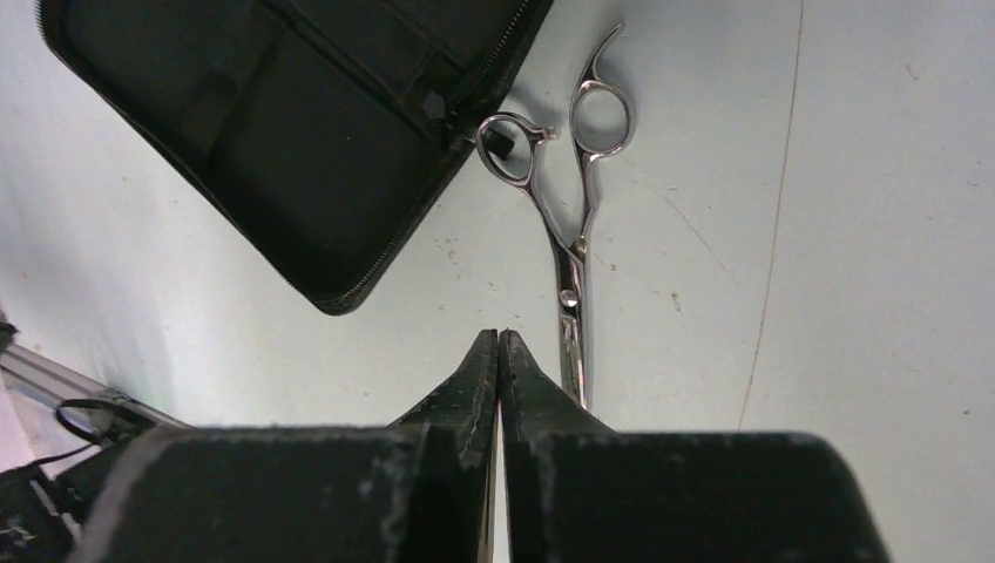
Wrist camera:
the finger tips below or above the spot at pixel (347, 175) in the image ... below
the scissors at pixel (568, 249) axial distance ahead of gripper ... 55 mm
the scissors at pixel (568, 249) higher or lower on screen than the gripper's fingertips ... higher
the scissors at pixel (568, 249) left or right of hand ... right
